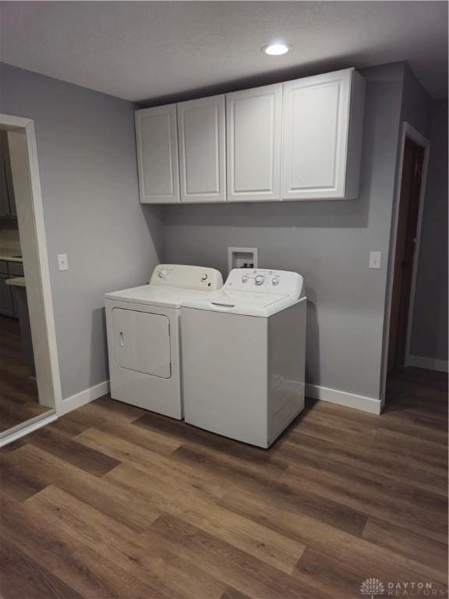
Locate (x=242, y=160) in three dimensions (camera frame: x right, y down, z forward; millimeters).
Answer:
(122, -968, 2740)

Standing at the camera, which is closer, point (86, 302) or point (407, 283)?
point (86, 302)

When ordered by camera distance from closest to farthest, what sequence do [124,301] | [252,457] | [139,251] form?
[252,457]
[124,301]
[139,251]

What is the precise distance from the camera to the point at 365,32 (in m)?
1.96

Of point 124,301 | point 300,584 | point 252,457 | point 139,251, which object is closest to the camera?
point 300,584

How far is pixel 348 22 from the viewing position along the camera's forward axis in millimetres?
1842

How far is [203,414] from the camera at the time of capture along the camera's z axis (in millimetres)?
2572

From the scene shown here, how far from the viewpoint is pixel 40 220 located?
257 centimetres

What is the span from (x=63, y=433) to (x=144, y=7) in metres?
2.46

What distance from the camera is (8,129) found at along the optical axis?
7.94 feet

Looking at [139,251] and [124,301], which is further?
[139,251]

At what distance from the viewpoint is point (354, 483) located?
6.93ft

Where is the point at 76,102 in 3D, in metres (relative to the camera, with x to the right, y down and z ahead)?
(-1.02, -1.36, 2.72)

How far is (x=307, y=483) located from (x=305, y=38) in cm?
233

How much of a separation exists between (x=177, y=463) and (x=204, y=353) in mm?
659

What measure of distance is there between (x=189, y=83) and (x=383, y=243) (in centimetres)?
171

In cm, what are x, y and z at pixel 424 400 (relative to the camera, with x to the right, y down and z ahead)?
(152, 77, 300)

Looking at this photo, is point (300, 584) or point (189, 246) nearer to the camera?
point (300, 584)

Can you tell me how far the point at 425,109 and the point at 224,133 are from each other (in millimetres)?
1603

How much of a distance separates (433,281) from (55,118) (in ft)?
10.6

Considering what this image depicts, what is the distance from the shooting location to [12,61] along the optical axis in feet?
7.45

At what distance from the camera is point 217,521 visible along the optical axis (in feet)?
6.15

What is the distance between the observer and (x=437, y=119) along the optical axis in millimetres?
3213
